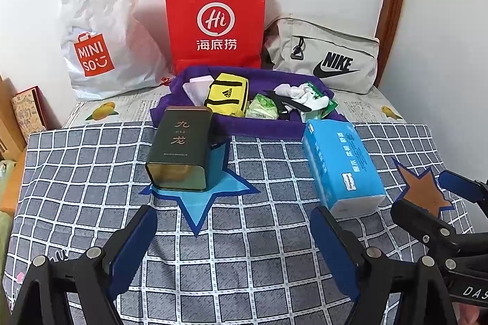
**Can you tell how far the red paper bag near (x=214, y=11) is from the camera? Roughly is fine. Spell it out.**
forty-one centimetres

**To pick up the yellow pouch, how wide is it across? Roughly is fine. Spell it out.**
seven centimetres

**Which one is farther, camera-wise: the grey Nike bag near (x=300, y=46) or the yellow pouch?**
the grey Nike bag

